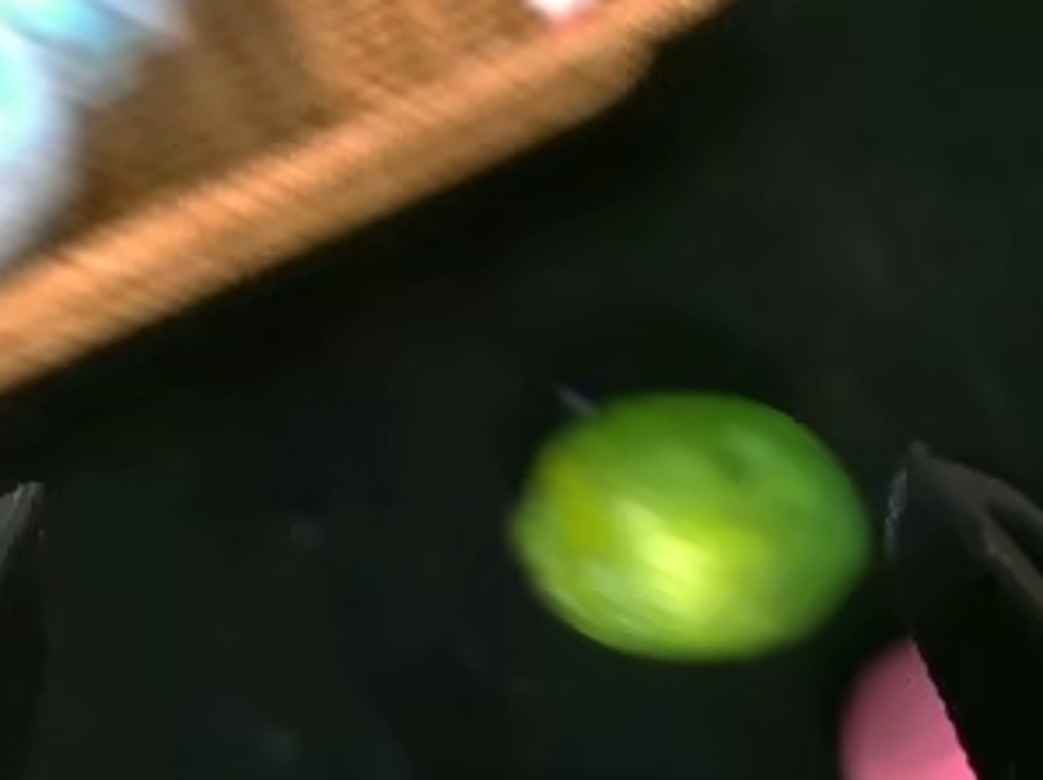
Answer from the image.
(1) Would tapping the green fruit at <687, 526> from the left move it closer to the middle of the image?
Solution: no
(2) Suppose the image is mirrored so that its top and bottom trade places. Is the green fruit at <687, 526> then on the right or left side?
Solution: right
